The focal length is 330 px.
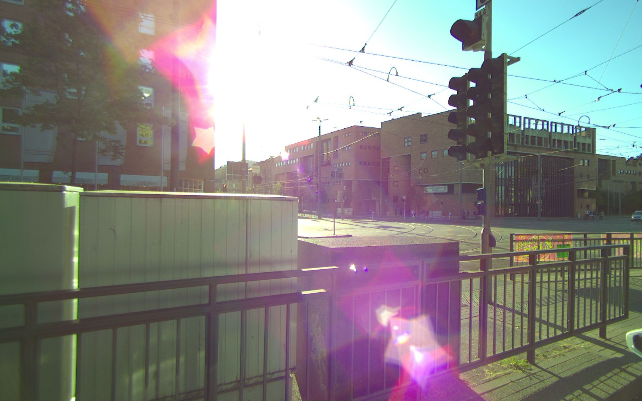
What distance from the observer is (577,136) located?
2959 inches

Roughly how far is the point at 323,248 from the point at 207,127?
1975 centimetres

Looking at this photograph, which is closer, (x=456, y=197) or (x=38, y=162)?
(x=38, y=162)

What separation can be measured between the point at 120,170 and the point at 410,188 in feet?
161

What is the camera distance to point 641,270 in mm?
7987

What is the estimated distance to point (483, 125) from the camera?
470cm

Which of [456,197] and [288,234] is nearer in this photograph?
[288,234]

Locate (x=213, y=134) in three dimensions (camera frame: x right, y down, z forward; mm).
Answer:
(-9242, -5559, 27734)

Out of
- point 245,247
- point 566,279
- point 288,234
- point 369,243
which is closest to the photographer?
point 566,279

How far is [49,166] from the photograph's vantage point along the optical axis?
73.3ft

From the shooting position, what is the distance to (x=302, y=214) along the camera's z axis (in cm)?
5245

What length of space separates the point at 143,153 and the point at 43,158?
6.96m

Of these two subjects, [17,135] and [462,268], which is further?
[17,135]

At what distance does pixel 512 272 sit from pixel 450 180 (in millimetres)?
59705

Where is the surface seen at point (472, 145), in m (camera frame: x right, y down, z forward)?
(2.21, -0.82, 4.89)

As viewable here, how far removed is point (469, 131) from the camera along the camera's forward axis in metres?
5.01

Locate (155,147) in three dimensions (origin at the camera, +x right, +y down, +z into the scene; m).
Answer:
(-13.03, -4.12, 25.60)

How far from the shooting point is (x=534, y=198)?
191ft

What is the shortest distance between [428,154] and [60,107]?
64359 mm

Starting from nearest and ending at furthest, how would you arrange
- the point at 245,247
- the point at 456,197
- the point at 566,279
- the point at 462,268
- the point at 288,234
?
the point at 566,279
the point at 462,268
the point at 245,247
the point at 288,234
the point at 456,197

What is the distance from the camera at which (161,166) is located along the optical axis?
850 inches

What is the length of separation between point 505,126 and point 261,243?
10.4m

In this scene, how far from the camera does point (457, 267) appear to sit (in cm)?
859
